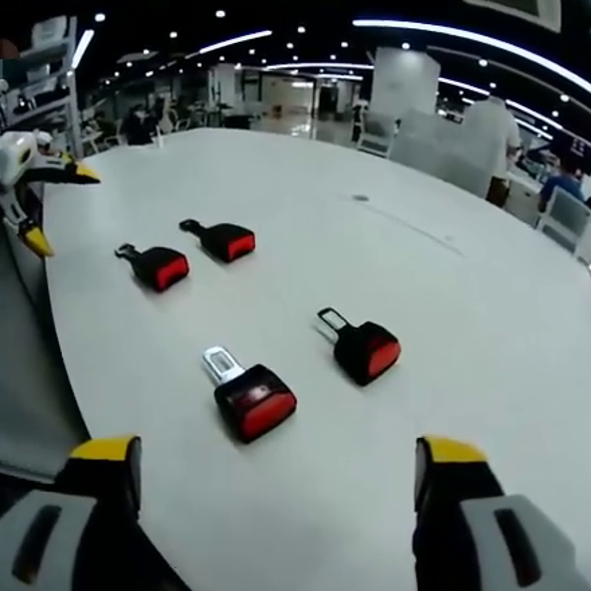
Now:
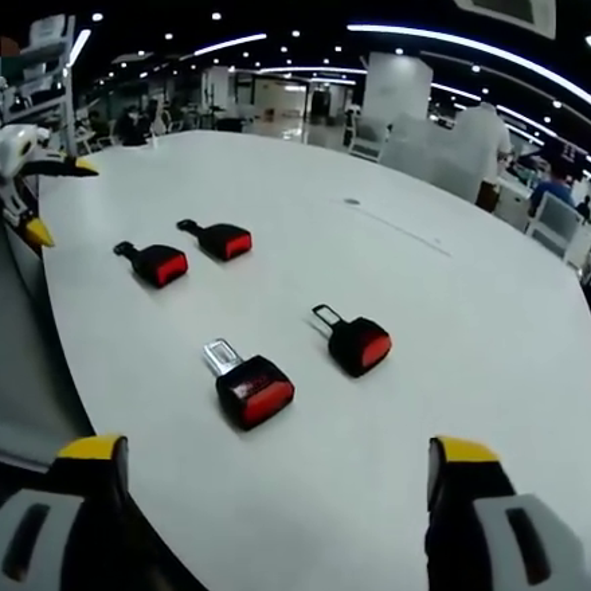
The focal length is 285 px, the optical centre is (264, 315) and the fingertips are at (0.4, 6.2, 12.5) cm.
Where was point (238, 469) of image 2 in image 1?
[237, 481]
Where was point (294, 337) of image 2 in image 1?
[299, 343]
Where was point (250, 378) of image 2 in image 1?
[250, 388]
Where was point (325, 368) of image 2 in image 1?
[330, 376]
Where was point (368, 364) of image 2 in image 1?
[376, 372]
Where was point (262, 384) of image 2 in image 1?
[262, 396]
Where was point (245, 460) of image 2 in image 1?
[245, 472]
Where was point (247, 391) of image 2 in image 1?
[246, 403]
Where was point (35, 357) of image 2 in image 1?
[36, 367]
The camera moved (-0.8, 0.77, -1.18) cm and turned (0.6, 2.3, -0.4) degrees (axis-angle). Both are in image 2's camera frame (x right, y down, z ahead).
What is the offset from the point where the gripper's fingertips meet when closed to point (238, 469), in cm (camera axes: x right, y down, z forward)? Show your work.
In image 1: (237, 481)
Lens distortion: too large to triangulate
Depth ≈ 18.4 cm
Right of the camera ≈ -1.9 cm
Down from the camera ≈ 11.1 cm
From the fingertips = (right, down, depth) - fingertips = (-1.9, 11.1, 18.4) - (0.4, 6.2, 12.5) = (-2.3, 4.9, 5.9) cm
If I closed now, would that point be between the fingertips? no
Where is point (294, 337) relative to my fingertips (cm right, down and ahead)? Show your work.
In image 1: (299, 343)
Lens distortion: small
Without the rotation = (299, 343) rotated by (-0.6, -2.3, 0.4) degrees = (287, 346)
Disparity in y = 346 - 337 = 9 px, too small to triangulate
Depth ≈ 28.1 cm
Right of the camera = (x - centre x) · depth / focal length = (294 - 264) · 28.1 / 285 = 3.0 cm
Down from the camera = (y - centre y) · depth / focal length = (337 - 315) · 28.1 / 285 = 2.2 cm
From the fingertips = (right, down, depth) - fingertips = (3.0, 2.2, 28.1) - (0.4, 6.2, 12.5) = (2.6, -4.0, 15.6) cm
If I closed now, would that point be between the fingertips? no
